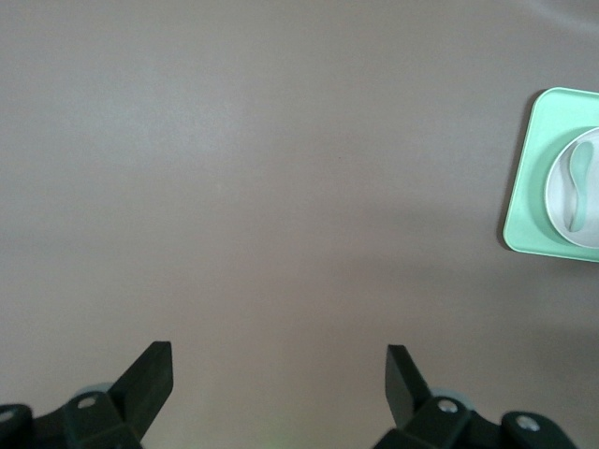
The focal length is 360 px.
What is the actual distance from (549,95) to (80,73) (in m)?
0.743

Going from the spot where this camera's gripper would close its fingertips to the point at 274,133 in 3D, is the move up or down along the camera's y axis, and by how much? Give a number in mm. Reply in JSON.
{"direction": "up", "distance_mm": 215}

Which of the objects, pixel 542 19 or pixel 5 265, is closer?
pixel 542 19

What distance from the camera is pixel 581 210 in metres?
0.584

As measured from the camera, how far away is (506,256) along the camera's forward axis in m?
0.618

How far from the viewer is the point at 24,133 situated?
1.879ft

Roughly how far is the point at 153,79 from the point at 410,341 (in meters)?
0.611

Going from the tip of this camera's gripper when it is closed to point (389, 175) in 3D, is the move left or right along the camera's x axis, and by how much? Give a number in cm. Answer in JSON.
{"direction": "right", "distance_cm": 15.3}

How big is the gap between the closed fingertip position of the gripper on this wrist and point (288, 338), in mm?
486

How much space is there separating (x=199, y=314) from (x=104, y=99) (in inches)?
15.02

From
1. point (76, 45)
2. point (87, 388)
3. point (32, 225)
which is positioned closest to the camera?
point (76, 45)

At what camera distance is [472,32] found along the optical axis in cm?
56.3

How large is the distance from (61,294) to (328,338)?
46.4 cm

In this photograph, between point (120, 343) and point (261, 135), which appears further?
point (120, 343)

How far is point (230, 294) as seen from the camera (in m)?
0.619

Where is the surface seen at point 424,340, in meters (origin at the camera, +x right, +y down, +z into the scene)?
(0.215, 0.197, 0.637)

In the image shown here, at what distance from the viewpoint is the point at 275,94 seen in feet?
1.874

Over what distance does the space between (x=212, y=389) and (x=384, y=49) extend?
2.109 feet

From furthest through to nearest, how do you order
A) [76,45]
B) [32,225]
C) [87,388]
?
[87,388]
[32,225]
[76,45]

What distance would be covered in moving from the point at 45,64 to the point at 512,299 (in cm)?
85.8

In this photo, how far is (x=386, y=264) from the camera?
616 millimetres

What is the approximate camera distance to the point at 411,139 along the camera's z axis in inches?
23.08

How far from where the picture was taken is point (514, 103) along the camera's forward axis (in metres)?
0.580

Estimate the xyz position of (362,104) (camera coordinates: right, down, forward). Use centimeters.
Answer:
(9.6, -19.8, 57.6)

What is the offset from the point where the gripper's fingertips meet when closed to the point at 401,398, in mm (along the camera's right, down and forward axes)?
(45, -3, -39)

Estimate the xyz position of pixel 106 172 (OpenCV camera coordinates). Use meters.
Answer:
(-0.318, -0.091, 0.585)

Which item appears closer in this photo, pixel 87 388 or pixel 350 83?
pixel 350 83
